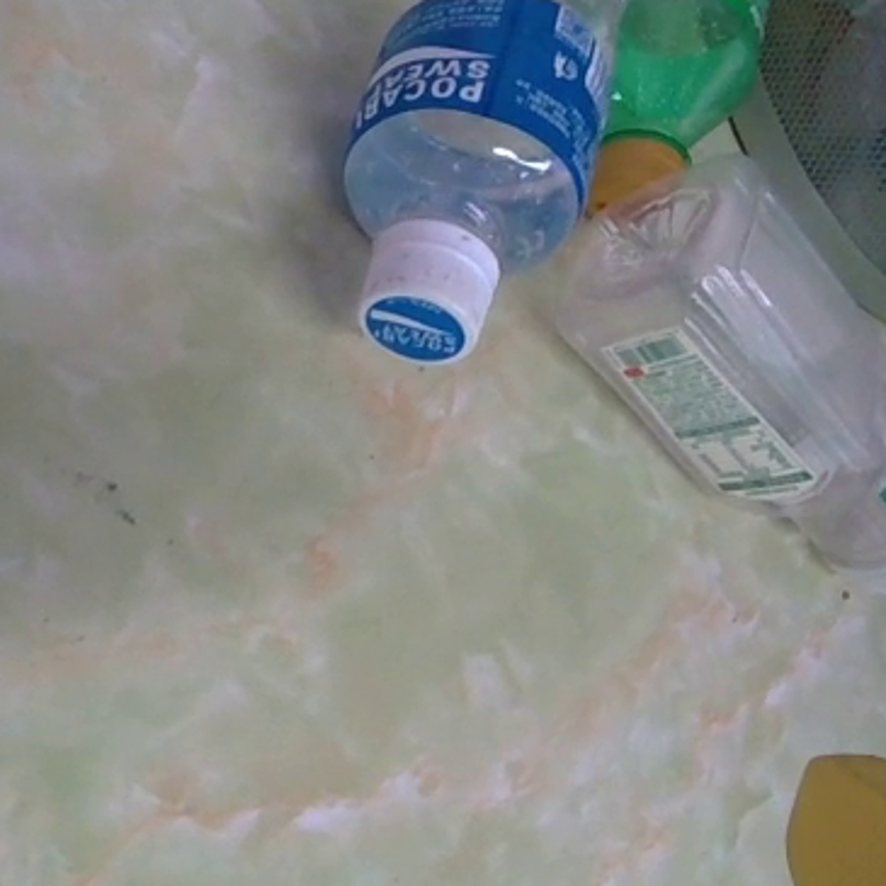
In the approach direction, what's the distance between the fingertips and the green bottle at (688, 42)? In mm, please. 257mm
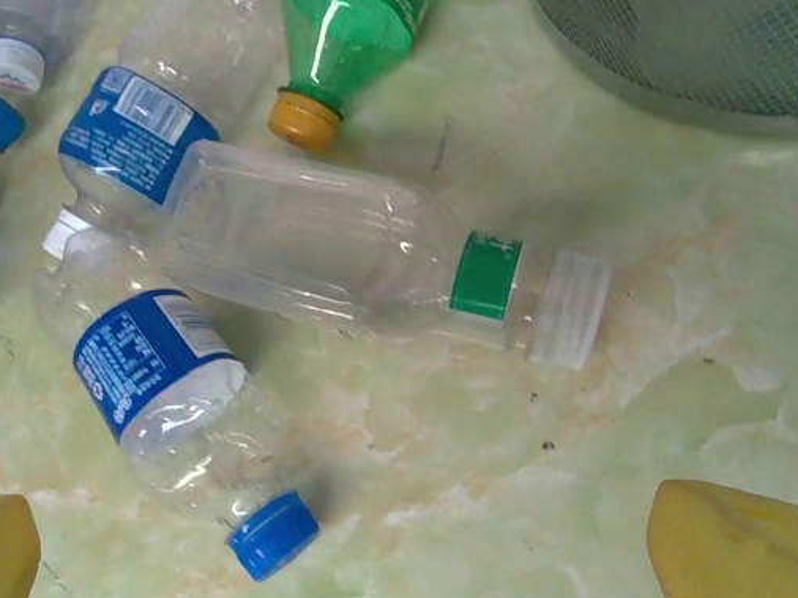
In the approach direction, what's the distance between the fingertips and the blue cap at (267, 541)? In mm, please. 85mm
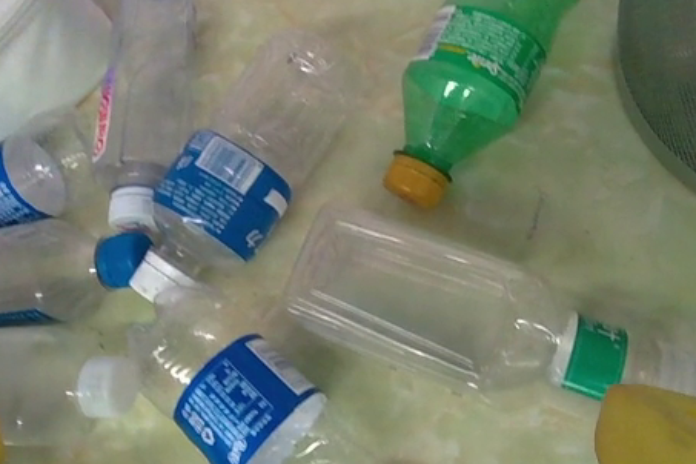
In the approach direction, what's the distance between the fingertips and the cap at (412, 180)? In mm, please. 198mm
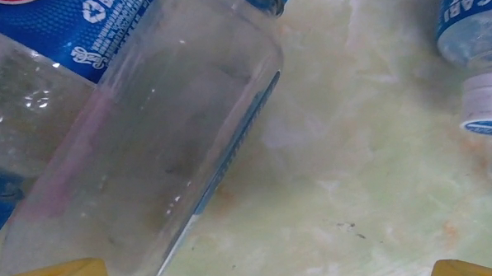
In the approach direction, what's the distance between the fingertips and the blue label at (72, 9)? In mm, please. 43mm
